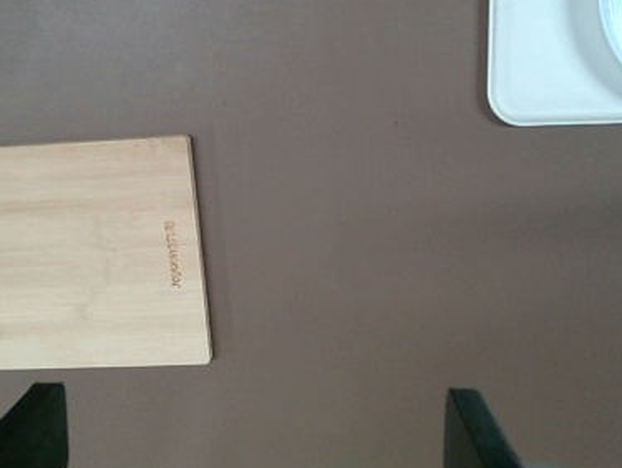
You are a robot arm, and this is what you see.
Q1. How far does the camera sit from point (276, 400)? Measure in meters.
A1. About 0.702 m

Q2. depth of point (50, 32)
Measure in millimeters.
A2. About 603 mm

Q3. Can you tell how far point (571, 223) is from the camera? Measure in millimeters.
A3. About 637 mm

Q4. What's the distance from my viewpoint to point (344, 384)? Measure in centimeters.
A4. About 69.4 cm

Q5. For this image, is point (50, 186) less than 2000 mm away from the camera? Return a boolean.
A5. True

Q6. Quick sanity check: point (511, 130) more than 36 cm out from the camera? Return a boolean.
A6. True

